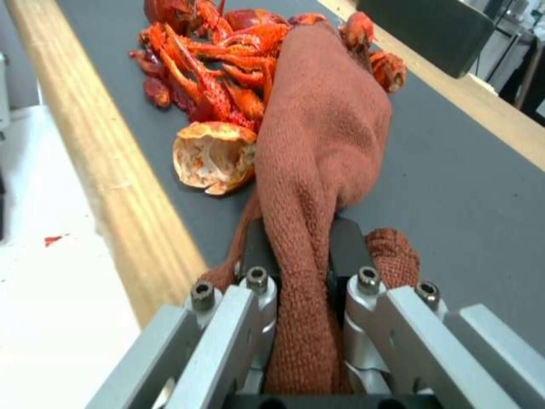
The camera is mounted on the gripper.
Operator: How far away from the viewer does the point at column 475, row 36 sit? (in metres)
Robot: 0.475 m
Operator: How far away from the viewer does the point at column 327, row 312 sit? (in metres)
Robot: 0.097 m
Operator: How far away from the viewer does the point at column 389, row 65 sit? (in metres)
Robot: 0.303 m
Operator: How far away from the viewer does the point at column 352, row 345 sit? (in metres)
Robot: 0.092 m
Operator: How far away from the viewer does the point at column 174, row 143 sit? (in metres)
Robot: 0.170 m
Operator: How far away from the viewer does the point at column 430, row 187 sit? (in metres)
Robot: 0.256 m
